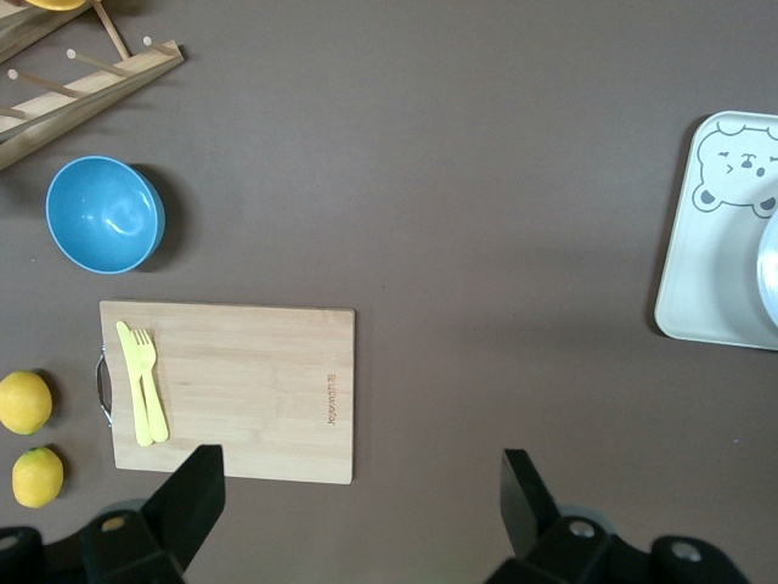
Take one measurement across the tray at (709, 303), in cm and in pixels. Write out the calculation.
Real size: about 27.0 cm
Edges: (716, 114), (716, 342)
Size in pixels = 342 - 114 = 228 px
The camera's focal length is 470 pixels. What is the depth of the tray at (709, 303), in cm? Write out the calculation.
Depth = focal length * real size / size in pixels = 470 * 27.0 / 228 = 55.7 cm
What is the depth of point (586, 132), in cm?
54.7
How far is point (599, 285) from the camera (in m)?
0.580
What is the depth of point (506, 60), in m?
0.536
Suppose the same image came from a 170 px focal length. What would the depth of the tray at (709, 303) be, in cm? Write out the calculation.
Depth = focal length * real size / size in pixels = 170 * 27.0 / 228 = 20.1 cm
